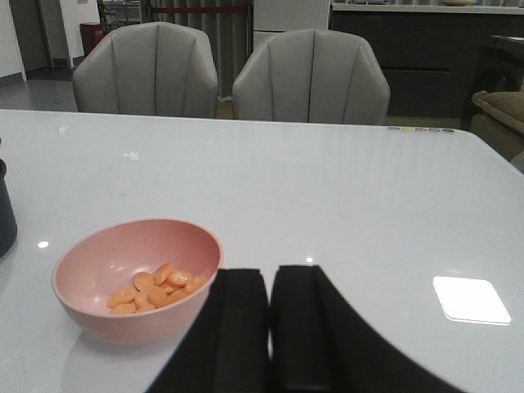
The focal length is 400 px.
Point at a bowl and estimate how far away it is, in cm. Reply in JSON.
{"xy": [101, 265], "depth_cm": 36.9}
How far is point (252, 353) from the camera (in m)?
0.082
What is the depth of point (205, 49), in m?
1.291
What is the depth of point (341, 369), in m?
0.075
